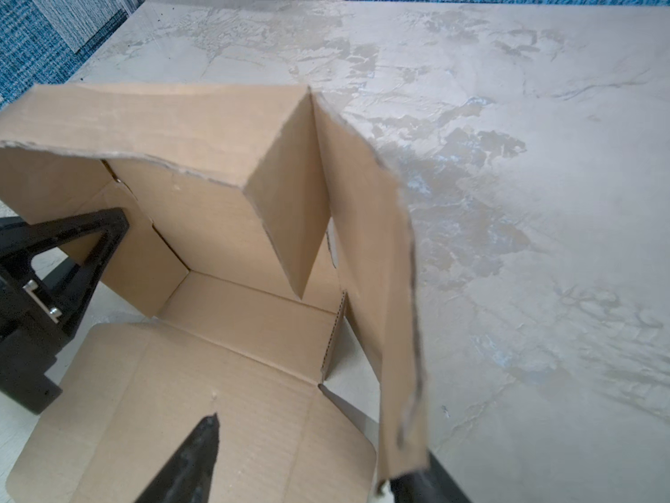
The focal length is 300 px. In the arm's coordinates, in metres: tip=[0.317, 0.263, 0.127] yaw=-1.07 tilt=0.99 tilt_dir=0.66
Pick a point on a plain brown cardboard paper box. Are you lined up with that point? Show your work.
Plain brown cardboard paper box: at (227, 169)
Spot straight below the gripper: (339, 441)
Offset right in the image ≈ -0.008 m
Offset up in the image ≈ 0.060 m
Image right, in the arm's axes = (cos(yaw), sin(yaw)) = (cos(-1.07), sin(-1.07)) = (0.480, -0.877)
Image up, in the arm's axes = (-sin(yaw), cos(yaw)) = (0.877, 0.480)
Move = offset right * image right + offset up * image up = -0.008 * (0.480, -0.877) + 0.060 * (0.877, 0.480) = (0.049, 0.036) m
New position = tip + move = (0.317, 0.263) + (0.049, 0.036) = (0.366, 0.299) m
Distance to move = sqrt(0.049^2 + 0.036^2) = 0.061 m
Lined up (within 0.02 m)? 0.061 >= 0.02, so no
